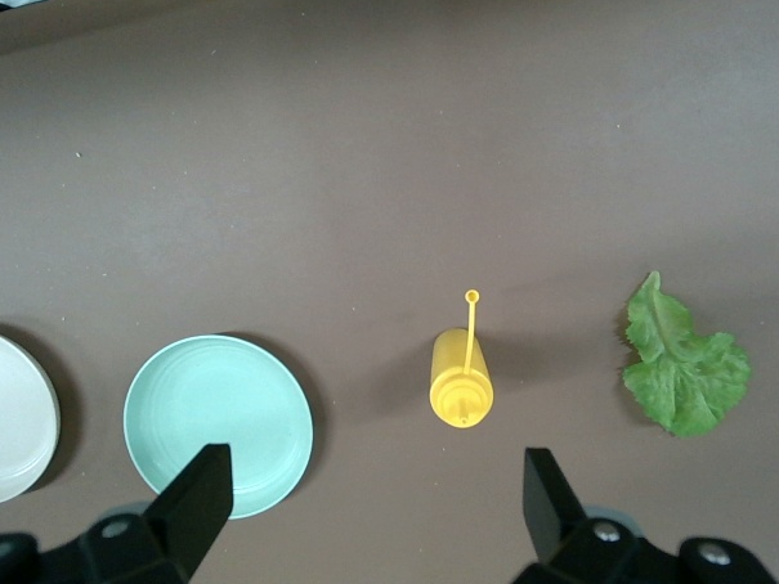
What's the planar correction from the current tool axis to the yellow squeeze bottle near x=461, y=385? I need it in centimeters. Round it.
5 cm to the right; 4 cm down
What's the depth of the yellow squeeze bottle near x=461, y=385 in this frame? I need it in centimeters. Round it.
37 cm
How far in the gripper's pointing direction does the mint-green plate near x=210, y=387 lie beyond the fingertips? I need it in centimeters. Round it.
36 cm
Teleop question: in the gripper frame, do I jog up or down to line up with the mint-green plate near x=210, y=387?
down
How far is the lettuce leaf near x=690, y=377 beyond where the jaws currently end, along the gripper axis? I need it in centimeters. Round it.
32 cm
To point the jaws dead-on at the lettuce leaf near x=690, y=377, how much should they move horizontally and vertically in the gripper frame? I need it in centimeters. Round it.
29 cm to the right; 8 cm down
